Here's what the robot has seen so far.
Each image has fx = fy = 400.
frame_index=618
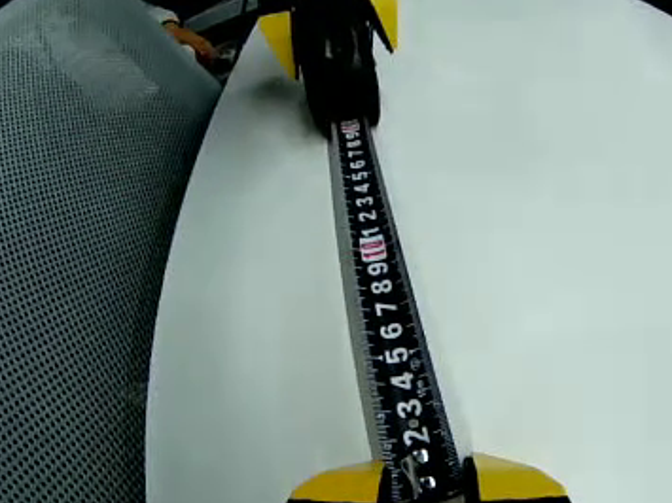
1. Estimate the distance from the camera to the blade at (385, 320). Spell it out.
fifteen centimetres
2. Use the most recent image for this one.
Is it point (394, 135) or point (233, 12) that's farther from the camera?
point (233, 12)
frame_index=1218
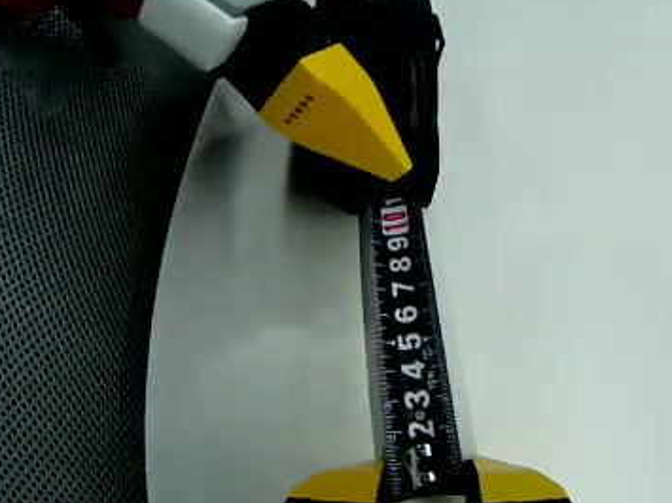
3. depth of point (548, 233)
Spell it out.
fifteen centimetres
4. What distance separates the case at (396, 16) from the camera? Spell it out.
twelve centimetres
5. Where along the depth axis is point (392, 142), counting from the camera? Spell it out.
twelve centimetres
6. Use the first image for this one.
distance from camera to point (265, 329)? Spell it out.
seventeen centimetres
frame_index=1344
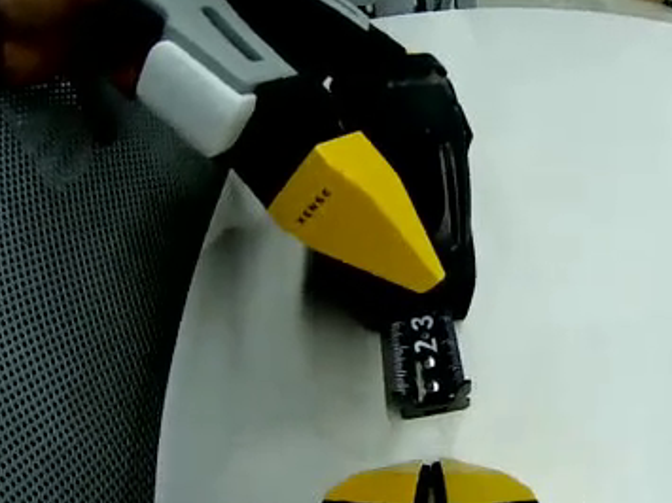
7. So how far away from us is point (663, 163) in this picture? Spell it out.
eighteen centimetres
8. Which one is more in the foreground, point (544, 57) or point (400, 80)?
point (400, 80)
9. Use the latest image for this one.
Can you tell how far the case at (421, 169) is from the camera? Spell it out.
twelve centimetres
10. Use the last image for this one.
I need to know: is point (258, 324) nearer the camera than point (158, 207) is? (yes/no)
yes
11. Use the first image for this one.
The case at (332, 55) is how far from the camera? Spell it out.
twenty-one centimetres
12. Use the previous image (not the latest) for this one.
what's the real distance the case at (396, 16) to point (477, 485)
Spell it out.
fourteen centimetres
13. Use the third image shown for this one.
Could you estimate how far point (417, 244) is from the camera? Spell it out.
eleven centimetres
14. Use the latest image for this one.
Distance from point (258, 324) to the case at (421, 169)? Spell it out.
ten centimetres
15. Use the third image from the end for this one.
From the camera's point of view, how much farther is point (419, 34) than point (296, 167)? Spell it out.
ten centimetres
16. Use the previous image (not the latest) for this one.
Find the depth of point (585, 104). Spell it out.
eighteen centimetres
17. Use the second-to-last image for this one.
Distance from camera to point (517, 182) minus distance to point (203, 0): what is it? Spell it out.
seven centimetres
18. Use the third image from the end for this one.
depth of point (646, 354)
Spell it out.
twelve centimetres
